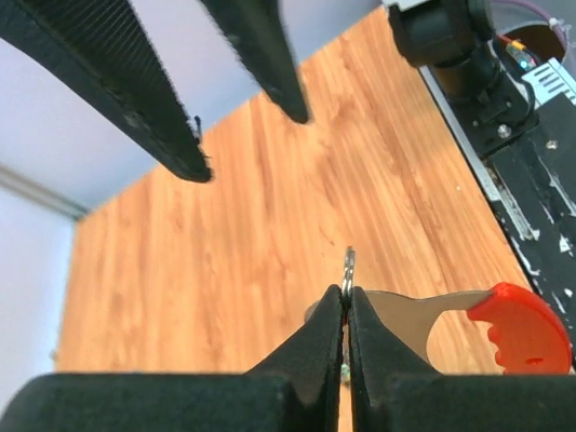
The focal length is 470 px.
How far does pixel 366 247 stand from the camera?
51.4 cm

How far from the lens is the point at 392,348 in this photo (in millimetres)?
92

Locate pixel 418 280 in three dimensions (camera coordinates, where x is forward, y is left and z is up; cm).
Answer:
(45.6, -13.2, -6.5)

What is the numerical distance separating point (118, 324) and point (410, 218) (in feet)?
1.586

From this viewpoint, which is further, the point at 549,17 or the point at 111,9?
the point at 549,17

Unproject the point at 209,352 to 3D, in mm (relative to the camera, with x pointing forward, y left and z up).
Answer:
(591, 96, -171)

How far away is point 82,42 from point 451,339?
388 millimetres

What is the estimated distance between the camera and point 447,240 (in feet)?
1.496

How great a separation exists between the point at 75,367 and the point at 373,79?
0.621 m

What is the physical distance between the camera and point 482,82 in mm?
478

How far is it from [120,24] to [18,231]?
2.946ft

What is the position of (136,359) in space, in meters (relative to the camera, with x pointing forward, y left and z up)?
(0.671, 0.208, -0.200)

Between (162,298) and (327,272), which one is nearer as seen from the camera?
(327,272)

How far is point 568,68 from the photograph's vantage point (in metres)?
0.457

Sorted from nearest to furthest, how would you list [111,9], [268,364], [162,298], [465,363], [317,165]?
[268,364] < [111,9] < [465,363] < [317,165] < [162,298]

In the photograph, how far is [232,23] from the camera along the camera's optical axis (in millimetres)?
94

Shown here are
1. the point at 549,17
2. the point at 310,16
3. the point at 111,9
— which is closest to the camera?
the point at 111,9

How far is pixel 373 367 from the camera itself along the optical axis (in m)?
0.082

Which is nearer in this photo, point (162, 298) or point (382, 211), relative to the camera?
point (382, 211)

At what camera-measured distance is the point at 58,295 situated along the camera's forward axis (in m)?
0.898

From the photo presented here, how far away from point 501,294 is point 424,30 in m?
0.335

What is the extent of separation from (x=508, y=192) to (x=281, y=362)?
41.7 centimetres

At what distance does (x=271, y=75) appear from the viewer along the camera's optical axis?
0.101 meters
